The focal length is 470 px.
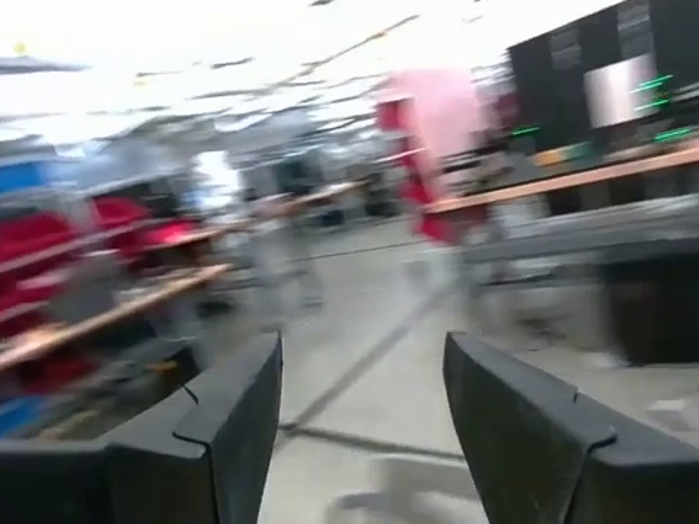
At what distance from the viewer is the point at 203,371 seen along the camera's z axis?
262.7cm

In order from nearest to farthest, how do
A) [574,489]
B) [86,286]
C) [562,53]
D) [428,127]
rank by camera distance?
[574,489] → [562,53] → [86,286] → [428,127]

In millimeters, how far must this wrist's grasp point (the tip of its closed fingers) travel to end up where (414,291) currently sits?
3817

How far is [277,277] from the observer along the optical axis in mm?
4084

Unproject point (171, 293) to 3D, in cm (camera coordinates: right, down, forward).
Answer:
(-119.1, 20.8, 306.6)

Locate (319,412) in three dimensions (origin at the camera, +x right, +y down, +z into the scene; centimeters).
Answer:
(-16.2, 79.4, 247.4)

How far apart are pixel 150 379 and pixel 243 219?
1718 mm

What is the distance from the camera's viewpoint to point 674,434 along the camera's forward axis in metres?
1.644

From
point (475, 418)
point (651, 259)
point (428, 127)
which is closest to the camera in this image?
point (475, 418)

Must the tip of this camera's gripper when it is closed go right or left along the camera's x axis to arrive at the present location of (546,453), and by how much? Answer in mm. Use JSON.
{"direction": "right", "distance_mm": 24}

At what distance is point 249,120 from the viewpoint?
16.426 ft

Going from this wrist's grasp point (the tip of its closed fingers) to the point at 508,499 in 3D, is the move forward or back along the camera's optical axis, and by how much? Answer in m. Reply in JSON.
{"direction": "back", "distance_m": 0.031}

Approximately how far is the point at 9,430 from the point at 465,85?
3.606 meters

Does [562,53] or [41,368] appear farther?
[41,368]

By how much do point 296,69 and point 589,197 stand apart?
344.5cm

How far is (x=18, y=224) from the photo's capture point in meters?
3.177

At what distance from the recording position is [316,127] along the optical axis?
17.056 feet

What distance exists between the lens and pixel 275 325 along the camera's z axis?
407.8 cm

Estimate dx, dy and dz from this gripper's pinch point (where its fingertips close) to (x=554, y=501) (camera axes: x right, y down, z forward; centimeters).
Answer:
(2.5, 1.4, -4.3)

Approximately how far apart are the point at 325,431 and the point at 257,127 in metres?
3.633

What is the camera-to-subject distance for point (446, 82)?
359.3cm

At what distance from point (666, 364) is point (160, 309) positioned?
2.945 metres

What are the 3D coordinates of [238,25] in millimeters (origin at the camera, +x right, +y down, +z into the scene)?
(-1081, -2283, 4477)

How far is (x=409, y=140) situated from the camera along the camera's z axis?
3.738 meters

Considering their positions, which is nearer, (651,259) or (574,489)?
(574,489)

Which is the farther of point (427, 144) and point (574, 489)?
point (427, 144)
